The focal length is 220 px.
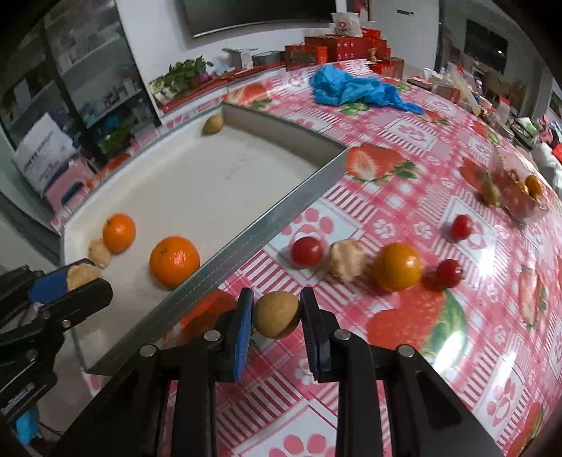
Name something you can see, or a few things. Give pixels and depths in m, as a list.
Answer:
- strawberry tablecloth (400,319): 0.125 m
- round tan fruit (278,316): 0.101 m
- blue bag (355,88): 0.280 m
- husked fruit (348,259): 0.134 m
- yellow-orange tomato (398,266): 0.118 m
- cherry tomato (306,250): 0.145 m

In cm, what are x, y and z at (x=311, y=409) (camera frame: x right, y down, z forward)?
(2.3, 10.5, 10.3)

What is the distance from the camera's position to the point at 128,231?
0.558 feet

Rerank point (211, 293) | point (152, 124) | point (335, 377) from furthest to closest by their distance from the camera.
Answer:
point (152, 124)
point (211, 293)
point (335, 377)

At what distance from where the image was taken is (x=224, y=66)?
1.349m

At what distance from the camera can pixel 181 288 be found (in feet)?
0.394

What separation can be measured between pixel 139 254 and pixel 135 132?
4.645 ft

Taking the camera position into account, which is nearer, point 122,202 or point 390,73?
point 122,202

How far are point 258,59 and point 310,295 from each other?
2.024m

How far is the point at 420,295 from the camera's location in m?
0.131

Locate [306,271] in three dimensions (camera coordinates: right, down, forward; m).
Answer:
(0.023, 0.023, 0.155)

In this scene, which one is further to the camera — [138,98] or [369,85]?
[138,98]

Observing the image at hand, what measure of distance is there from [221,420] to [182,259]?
4.52 inches

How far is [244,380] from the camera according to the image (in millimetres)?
118

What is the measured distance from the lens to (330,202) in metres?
0.187

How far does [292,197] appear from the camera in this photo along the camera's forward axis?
0.508 ft

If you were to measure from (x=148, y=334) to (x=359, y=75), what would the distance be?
63.3 cm

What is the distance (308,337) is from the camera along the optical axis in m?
0.089
